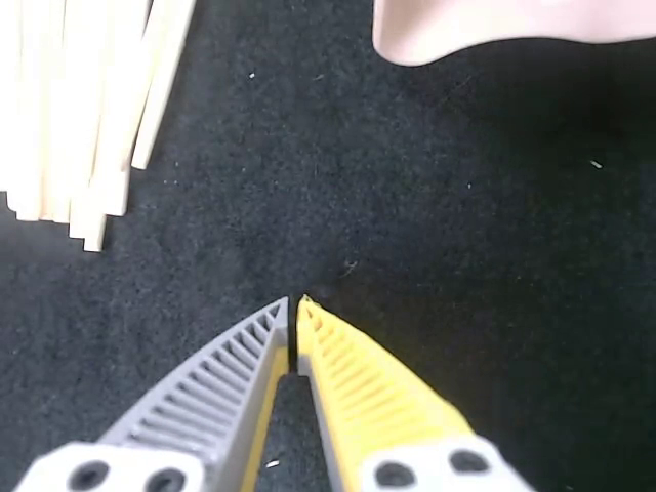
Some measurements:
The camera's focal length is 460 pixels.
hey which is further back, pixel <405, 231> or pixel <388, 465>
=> pixel <405, 231>
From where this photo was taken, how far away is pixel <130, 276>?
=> 16.7 centimetres
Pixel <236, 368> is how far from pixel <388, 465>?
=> 4.3 centimetres
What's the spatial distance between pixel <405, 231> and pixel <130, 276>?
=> 9.9 centimetres
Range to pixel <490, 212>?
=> 14.9 centimetres
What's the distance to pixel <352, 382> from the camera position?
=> 10.1 centimetres
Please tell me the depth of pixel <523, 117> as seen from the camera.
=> 15.0 centimetres
